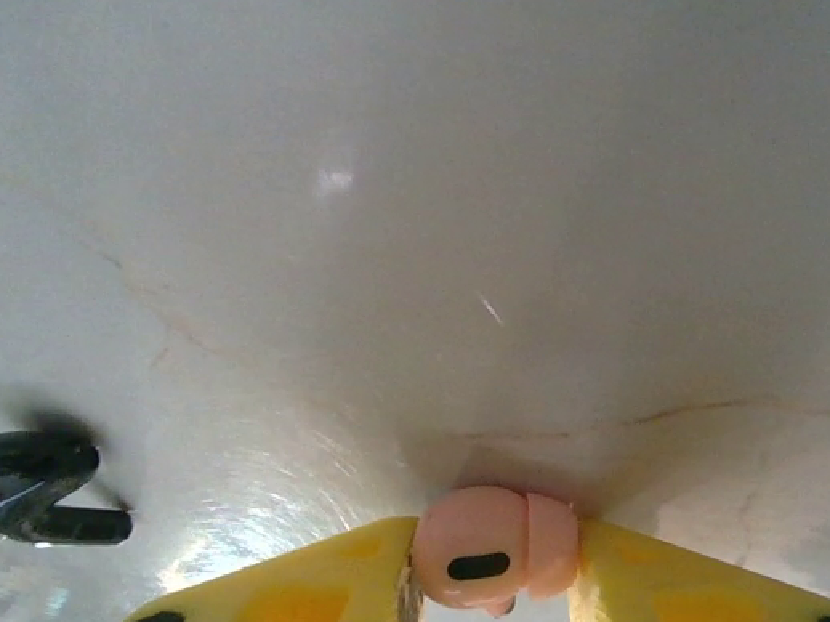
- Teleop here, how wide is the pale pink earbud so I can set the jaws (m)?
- Around 0.021m
